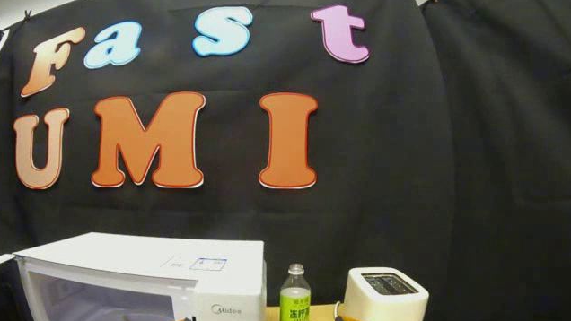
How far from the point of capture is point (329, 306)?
679mm

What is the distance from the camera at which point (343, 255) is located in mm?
825

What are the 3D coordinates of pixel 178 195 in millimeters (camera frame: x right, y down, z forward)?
(-314, 113, 791)

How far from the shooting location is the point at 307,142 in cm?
86.1

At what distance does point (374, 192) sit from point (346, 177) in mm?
103

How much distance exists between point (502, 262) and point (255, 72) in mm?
989

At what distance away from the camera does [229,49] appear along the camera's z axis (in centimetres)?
86.4

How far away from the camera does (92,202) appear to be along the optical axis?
752 mm

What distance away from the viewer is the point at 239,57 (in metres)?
0.857

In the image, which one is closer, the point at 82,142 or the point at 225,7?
the point at 82,142

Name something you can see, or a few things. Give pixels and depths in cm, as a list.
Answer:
- green bottle [294, 306]: 48.7 cm
- white microwave [189, 270]: 35.4 cm
- white toaster [386, 300]: 41.5 cm

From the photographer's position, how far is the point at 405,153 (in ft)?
2.883

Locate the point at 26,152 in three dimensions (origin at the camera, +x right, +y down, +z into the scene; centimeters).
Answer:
(-95.3, -7.5, 74.4)

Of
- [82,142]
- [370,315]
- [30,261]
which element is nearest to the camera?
[30,261]

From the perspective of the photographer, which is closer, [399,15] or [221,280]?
[221,280]

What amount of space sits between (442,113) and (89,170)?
1.213 m

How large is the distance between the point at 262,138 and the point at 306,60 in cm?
33.7

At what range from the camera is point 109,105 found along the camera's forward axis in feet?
2.564
